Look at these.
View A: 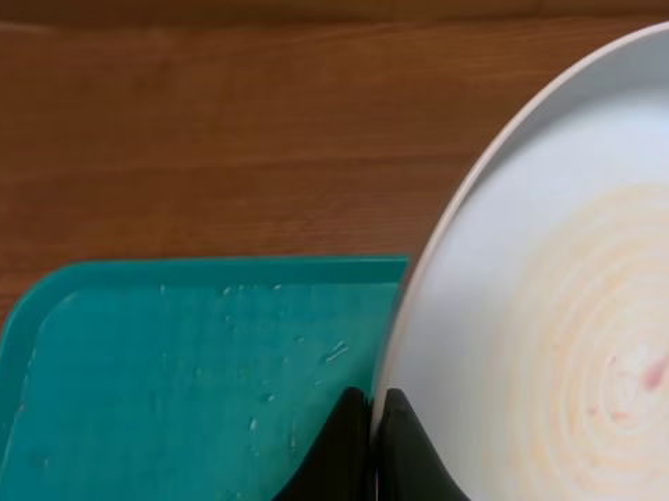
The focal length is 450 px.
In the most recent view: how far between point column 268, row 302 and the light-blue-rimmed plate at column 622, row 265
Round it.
25 cm
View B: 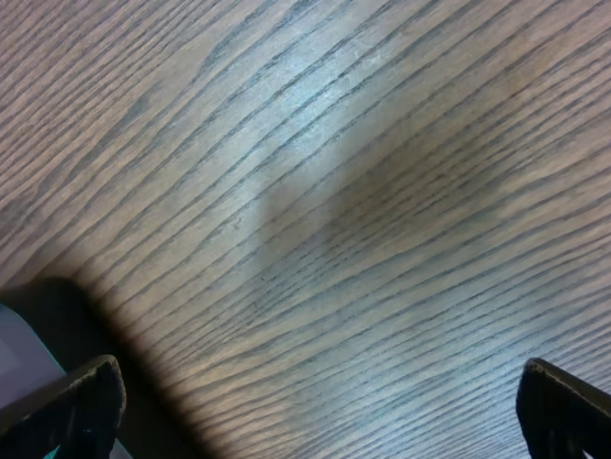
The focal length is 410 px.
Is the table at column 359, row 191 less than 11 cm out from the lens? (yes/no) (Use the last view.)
no
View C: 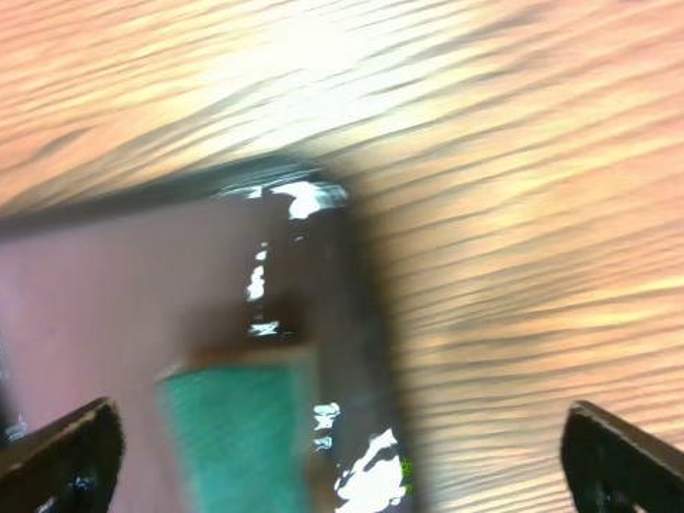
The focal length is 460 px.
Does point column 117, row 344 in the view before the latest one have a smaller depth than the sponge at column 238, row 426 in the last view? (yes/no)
no
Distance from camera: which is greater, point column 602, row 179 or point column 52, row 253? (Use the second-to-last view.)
point column 52, row 253
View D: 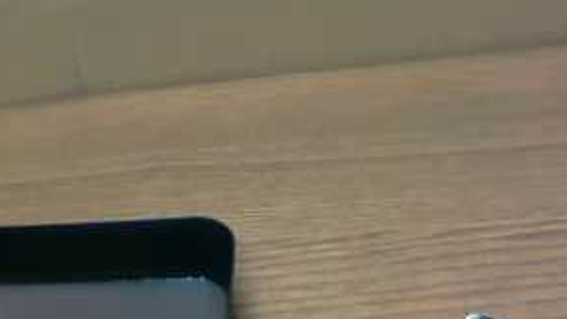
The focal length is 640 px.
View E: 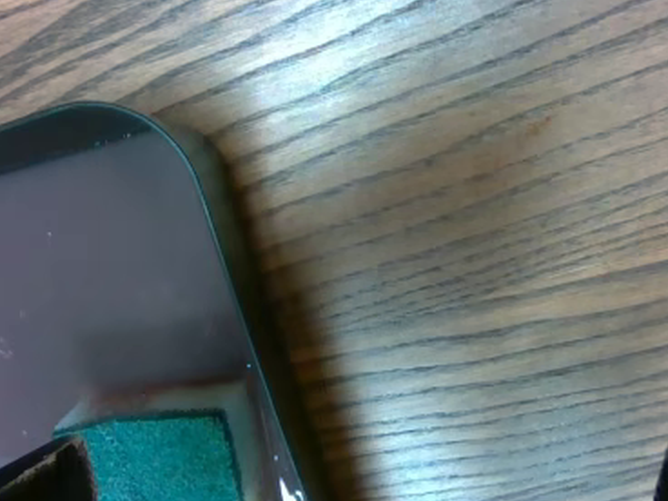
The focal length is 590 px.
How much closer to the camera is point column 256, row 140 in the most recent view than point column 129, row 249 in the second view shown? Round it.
3 cm
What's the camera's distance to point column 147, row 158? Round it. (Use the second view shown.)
20 cm
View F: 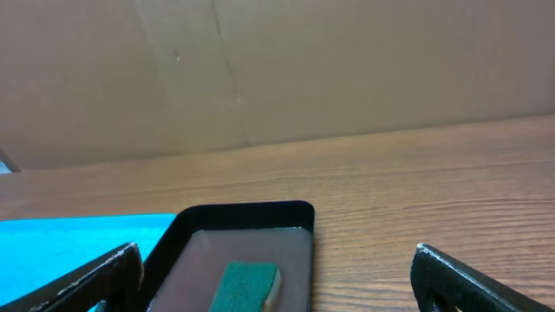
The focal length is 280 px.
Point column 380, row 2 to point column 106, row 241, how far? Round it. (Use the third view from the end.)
36 cm
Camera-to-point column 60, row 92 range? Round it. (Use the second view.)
19 cm
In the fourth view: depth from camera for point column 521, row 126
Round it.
51 cm
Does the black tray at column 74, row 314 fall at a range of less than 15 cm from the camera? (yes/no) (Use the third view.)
no
